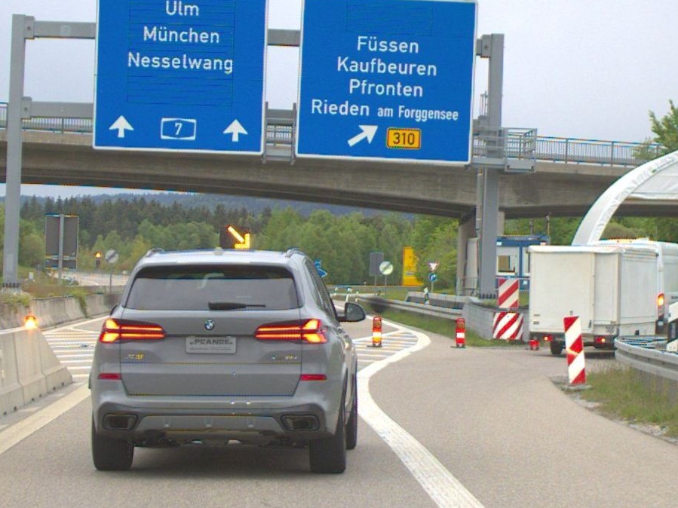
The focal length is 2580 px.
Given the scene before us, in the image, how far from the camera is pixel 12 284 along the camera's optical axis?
222 ft

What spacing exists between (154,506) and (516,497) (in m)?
2.73

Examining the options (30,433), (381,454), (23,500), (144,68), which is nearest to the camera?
(23,500)

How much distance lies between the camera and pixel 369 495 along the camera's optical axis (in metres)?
18.6

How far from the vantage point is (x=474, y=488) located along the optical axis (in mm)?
19464

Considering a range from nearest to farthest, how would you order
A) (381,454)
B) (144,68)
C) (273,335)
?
(273,335)
(381,454)
(144,68)

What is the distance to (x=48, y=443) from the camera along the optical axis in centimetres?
2417

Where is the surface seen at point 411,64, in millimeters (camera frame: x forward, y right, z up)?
(79571, 2218, 5790)

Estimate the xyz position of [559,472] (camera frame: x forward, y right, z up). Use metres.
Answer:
(20.93, 1.79, -1.75)

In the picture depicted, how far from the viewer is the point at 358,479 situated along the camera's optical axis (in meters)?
19.7

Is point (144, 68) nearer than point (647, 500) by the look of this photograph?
No

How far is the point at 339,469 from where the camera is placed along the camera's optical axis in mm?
19549

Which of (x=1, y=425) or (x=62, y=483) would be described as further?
(x=1, y=425)

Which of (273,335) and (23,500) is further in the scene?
(273,335)

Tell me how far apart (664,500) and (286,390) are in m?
2.85

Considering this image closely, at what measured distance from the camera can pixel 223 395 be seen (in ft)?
61.9

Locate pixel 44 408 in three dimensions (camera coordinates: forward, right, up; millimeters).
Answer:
(30220, -3458, -1799)

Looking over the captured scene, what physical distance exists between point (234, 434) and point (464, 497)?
1750mm

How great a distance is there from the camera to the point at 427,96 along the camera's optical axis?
79581 millimetres

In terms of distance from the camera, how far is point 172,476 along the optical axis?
20.1 meters

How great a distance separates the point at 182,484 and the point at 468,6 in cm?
6117

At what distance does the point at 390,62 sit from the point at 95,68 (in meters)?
9.05

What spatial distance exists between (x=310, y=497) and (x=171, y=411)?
4.37 ft
